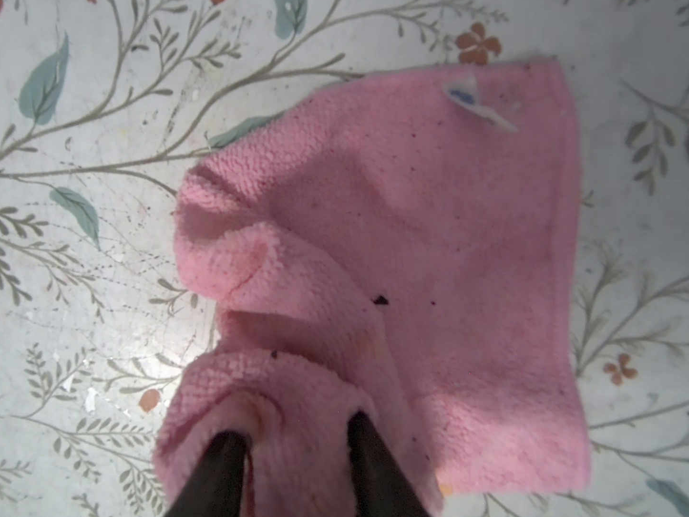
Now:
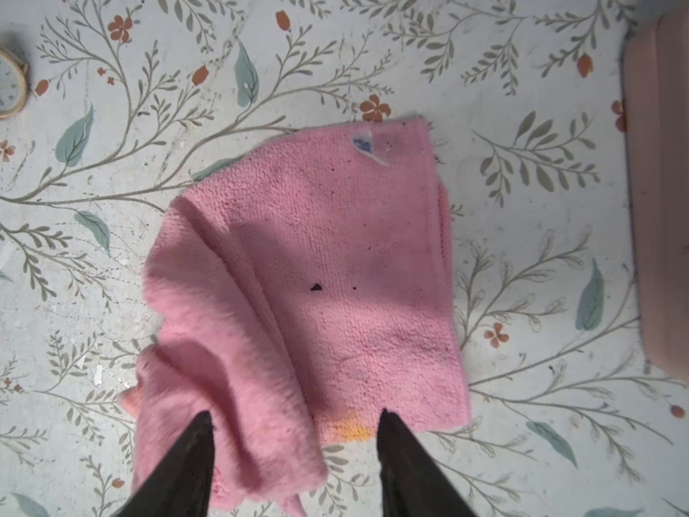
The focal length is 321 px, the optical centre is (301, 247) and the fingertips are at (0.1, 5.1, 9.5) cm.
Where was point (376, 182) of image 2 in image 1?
[482, 156]
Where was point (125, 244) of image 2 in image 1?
[119, 234]
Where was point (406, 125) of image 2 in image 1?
[531, 69]
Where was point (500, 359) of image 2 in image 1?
[622, 400]
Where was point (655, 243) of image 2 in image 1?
out of view
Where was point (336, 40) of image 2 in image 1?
out of view
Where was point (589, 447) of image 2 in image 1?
out of view
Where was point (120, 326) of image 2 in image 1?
[117, 340]
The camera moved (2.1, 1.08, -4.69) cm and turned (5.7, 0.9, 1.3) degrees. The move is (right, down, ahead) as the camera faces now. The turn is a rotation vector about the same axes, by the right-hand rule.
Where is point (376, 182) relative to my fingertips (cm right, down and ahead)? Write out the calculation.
In image 1: (482, 156)
Lens distortion: small
With the camera's turn undone = (482, 156) rotated by (-5.7, -0.9, -1.3) degrees = (470, 186)
Disparity in x = 470 − 376 = 94 px
Pixels from centre = 470 − 301 = 169 px
Depth = (focal length × move right − pixels from centre × move ahead) / disparity = (321 × 2.1 − 169 × (-4.69)) / 94 = (674.1 − (-792.61)) / 94 = 1466.71 / 94 = 15.6 cm
Right of the camera ≈ 3.7 cm
Down from the camera ≈ -2.9 cm
Offset = (right, down, depth) − fingertips = (3.7, -2.9, 15.6) − (0.1, 5.1, 9.5) = (3.6, -8.0, 6.1) cm
Would closing now pinch that exact spot? no
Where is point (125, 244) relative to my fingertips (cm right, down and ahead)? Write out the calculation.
In image 1: (119, 234)
Lens distortion: small
With the camera's turn undone = (119, 234) rotated by (-5.7, -0.9, -1.3) degrees = (112, 270)
Disparity in y = 270 − 244 = 26 px
Pixels from centre = 270 − 247 = 23 px
Depth = (focal length × move down − pixels from centre × move ahead) / disparity = (321 × 1.08 − 23 × (-4.69)) / 26 = (346.68 − (-107.87)) / 26 = 454.55 / 26 = 17.5 cm
Right of the camera = (x − centre x) × depth / focal length = (125 − 301) × 17.5 / 321 = -9.6 cm
Down from the camera = (y − centre y) × depth / focal length = (244 − 247) × 17.5 / 321 = -0.2 cm
Offset = (right, down, depth) − fingertips = (-9.6, -0.2, 17.5) − (0.1, 5.1, 9.5) = (-9.7, -5.3, 8.0) cm
Would closing now pinch that exact spot? no
